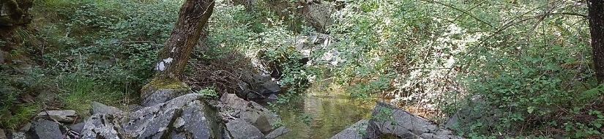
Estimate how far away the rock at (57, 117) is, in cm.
401.2
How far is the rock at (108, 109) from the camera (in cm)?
450.4
